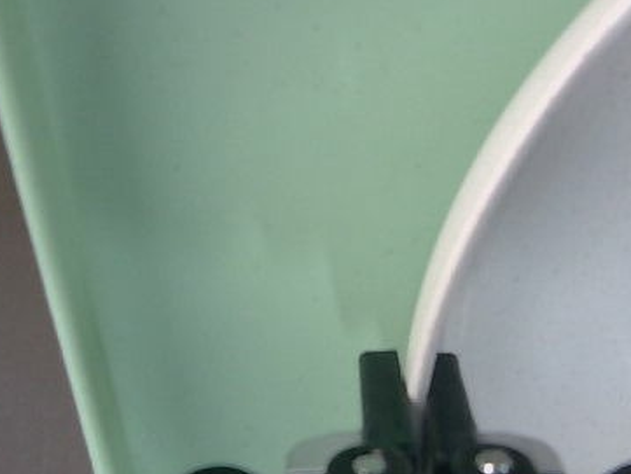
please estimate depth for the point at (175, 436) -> 18.3 centimeters.
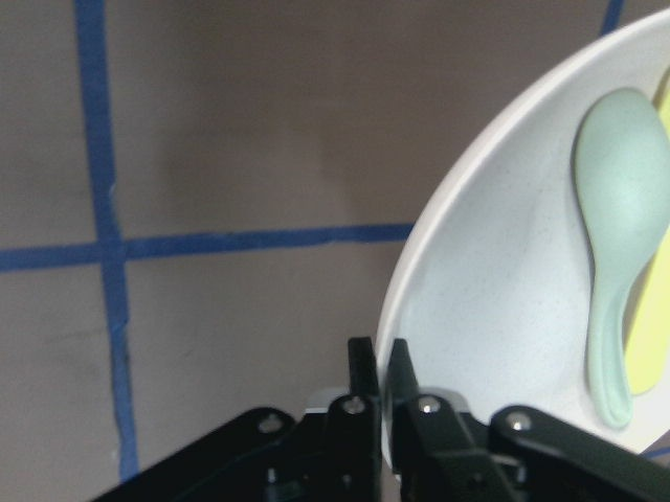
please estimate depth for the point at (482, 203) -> 14.3 centimeters.
